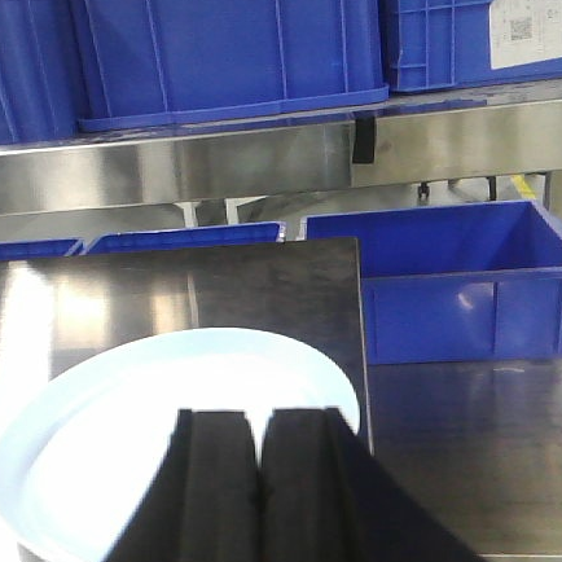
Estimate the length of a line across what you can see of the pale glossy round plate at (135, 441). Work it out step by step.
Actual size ≈ 18.0 cm
Endpoints: (2, 514), (309, 347)
Size in pixels = √((309 - 2)² + (514 - 347)²) = 349 px
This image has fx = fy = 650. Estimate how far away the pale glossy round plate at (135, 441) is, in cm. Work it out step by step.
Depth = focal length · actual size / size in pixels = 650 · 18.0 / 349 = 33.5 cm
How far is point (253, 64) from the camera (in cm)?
71.5
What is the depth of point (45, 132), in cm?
69.1
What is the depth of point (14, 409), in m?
0.40
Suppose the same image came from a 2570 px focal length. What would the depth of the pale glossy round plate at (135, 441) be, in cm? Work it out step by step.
Depth = focal length · actual size / size in pixels = 2570 · 18.0 / 349 = 132.6 cm
